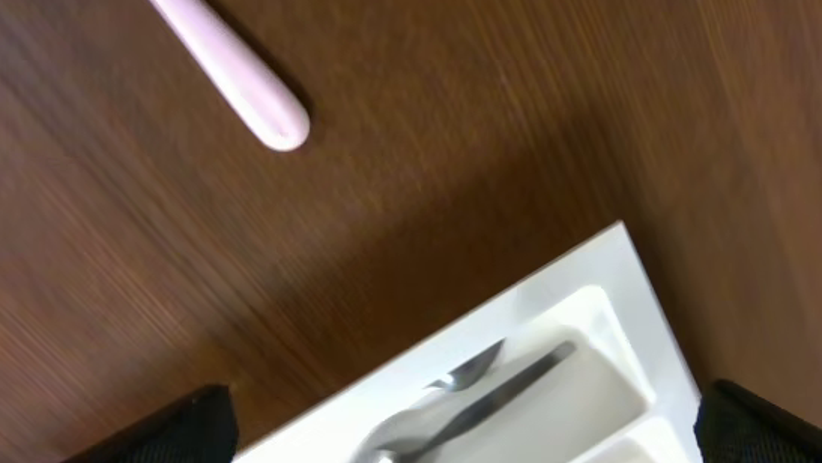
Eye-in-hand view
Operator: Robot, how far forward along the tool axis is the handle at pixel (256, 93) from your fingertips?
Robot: 13.2 centimetres.
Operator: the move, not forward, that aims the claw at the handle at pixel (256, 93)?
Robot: 8.7 centimetres to the left, 3.7 centimetres up.
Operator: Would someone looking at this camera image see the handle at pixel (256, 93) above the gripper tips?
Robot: Yes.
